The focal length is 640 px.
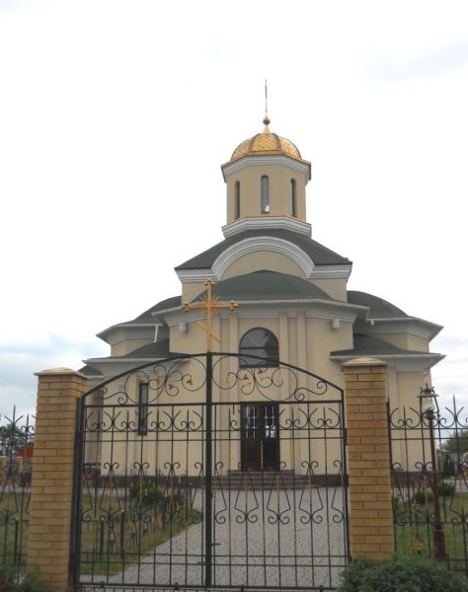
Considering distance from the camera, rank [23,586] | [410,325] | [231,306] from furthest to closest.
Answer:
[410,325] > [231,306] > [23,586]

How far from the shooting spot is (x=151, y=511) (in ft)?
35.2

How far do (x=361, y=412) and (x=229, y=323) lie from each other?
37.8 ft

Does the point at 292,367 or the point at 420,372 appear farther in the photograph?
the point at 420,372

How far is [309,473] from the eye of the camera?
19.1ft

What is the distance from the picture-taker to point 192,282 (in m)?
20.8

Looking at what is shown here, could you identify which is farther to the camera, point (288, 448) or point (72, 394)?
point (288, 448)

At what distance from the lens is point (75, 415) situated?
19.9 ft

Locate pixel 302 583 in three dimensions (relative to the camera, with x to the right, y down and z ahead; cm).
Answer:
(68, 284, 629)

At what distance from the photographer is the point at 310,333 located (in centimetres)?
1716

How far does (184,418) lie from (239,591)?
9809 millimetres

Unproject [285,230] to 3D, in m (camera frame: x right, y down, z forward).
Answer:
(1.80, -2.29, 22.16)

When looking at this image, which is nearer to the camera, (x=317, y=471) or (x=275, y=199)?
(x=317, y=471)

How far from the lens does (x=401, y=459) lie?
17.2 m

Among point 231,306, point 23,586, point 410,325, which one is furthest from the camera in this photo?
point 410,325

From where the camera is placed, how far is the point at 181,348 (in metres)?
17.8

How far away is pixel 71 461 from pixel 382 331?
660 inches

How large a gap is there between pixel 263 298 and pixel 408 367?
15.5 ft

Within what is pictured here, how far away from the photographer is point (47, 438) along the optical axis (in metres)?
6.00

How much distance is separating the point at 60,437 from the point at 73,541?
0.95 meters

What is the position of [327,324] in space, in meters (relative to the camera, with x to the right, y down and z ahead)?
(2.56, 0.77, 17.48)

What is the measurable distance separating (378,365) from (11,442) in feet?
12.0

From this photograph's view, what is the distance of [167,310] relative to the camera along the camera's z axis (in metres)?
18.0
